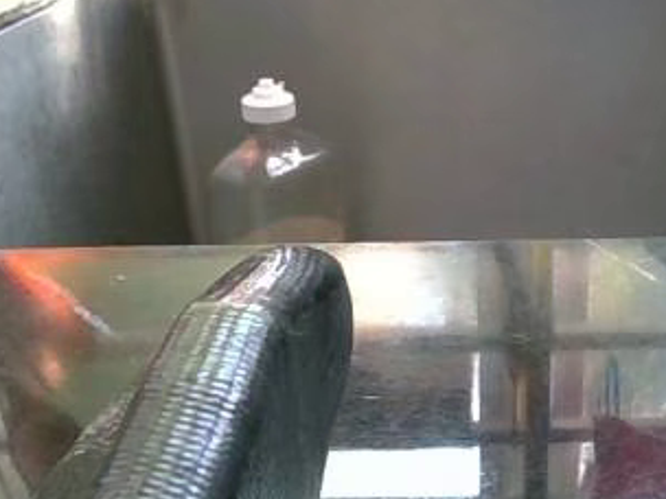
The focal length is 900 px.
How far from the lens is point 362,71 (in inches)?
22.06

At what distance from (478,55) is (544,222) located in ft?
0.40

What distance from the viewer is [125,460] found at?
2.55 inches

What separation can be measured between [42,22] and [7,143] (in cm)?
7.0

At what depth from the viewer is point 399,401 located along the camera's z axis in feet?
0.41

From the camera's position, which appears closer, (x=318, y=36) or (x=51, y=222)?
(x=51, y=222)

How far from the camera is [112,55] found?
50.4 centimetres

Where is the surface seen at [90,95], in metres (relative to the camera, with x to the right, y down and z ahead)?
(-0.121, -0.079, 0.476)

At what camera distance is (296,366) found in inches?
3.18

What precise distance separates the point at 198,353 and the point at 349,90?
1.660ft

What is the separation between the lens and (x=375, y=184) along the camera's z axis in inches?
23.31

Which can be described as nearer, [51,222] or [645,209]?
[51,222]

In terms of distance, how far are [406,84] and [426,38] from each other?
32 millimetres

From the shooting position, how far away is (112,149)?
50.1 cm

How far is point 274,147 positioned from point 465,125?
14.1 cm

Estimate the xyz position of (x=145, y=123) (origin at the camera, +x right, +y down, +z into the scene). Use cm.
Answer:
(-10.8, -7.5, 54.5)

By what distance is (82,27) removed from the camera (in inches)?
18.54

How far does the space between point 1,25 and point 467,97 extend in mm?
274

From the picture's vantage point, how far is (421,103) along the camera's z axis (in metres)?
0.56

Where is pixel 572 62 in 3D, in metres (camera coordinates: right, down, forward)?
(0.149, -0.118, 0.537)
